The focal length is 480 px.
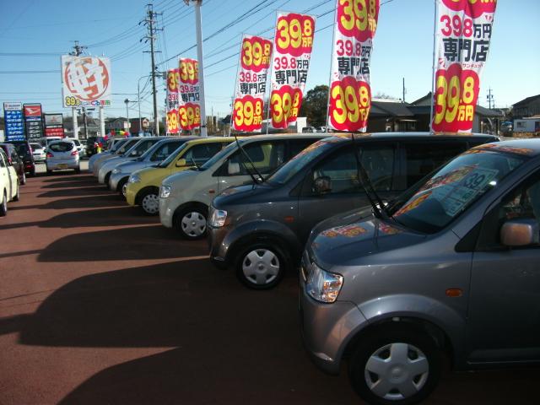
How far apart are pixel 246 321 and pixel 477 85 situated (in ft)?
23.7

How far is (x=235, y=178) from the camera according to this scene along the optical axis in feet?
27.8

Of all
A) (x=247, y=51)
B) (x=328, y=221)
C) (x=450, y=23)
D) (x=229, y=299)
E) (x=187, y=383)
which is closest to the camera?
(x=187, y=383)

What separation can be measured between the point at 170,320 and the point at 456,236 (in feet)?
10.2

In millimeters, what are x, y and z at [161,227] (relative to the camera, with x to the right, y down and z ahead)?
(-2269, 521, 10109)

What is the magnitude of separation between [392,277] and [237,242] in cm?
284

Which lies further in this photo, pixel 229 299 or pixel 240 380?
pixel 229 299

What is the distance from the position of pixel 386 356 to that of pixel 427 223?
98 centimetres

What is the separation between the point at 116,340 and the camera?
4.57 m

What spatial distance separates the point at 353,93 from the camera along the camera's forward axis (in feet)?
35.9

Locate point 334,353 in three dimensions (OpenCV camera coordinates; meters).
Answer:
(0.43, 1.01, 3.22)

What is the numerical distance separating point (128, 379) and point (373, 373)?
1.93m

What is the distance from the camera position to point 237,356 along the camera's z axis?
4203 mm

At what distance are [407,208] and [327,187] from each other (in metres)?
1.93

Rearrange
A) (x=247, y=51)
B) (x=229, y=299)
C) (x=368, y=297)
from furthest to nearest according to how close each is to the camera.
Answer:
(x=247, y=51), (x=229, y=299), (x=368, y=297)

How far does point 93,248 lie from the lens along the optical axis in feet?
27.6

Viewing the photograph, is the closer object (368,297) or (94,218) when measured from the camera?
(368,297)

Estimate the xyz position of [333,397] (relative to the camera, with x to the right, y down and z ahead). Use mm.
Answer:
(468, 1434, 3547)

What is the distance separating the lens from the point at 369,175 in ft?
19.6

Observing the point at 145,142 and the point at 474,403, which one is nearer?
the point at 474,403

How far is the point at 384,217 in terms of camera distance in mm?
3938

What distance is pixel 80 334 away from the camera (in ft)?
15.5

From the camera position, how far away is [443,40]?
9383 millimetres
